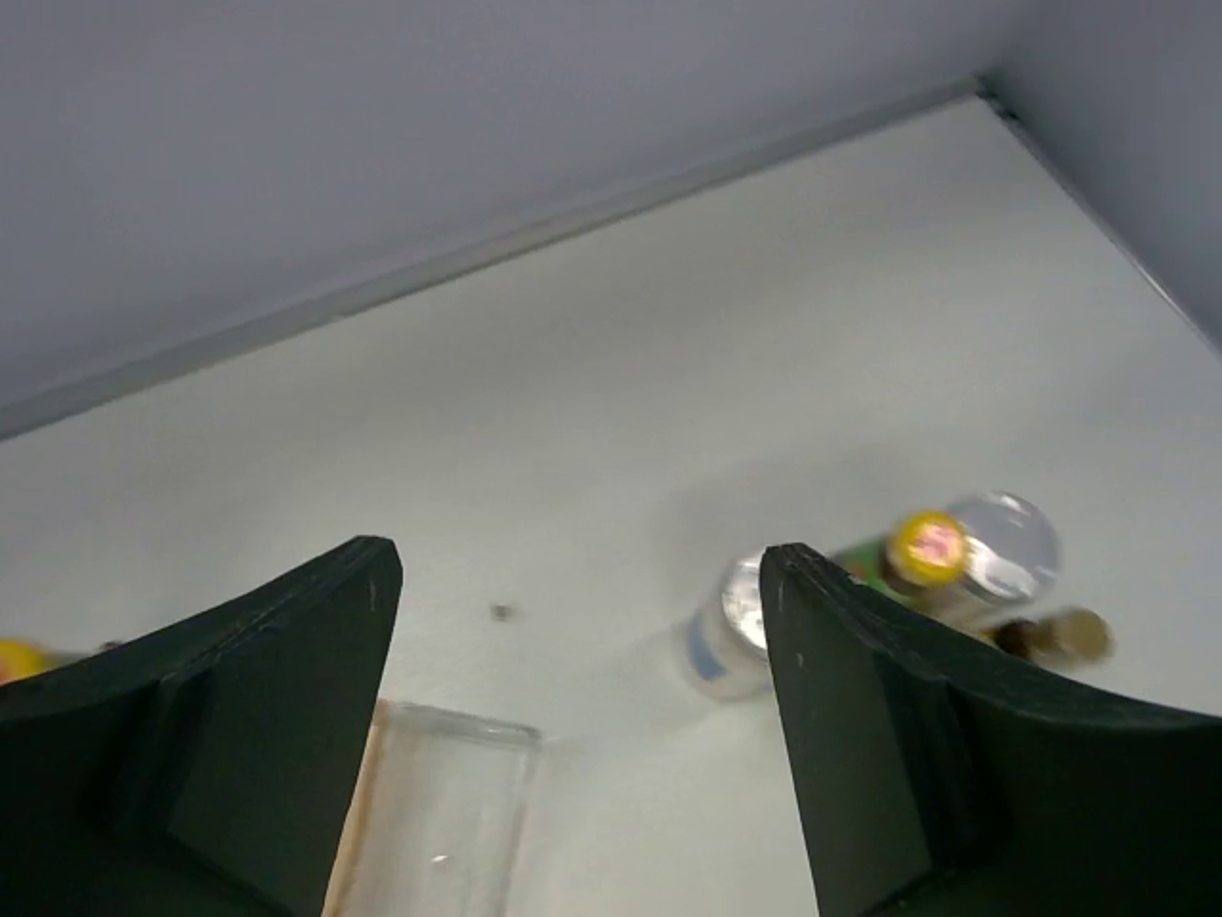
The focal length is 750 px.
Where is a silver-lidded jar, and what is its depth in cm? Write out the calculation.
Position in the image: (1012, 535)
Edge pixels: (989, 609), (1013, 495)
Span in pixels = √((1013 − 989)² + (609 − 495)²) = 116 px
True span ≈ 6.0 cm
Depth = focal length × true span / span in pixels = 750 × 6.0 / 116 = 38.8 cm
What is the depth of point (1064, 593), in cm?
52.0
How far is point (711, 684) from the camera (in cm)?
44.6
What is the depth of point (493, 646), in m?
0.476
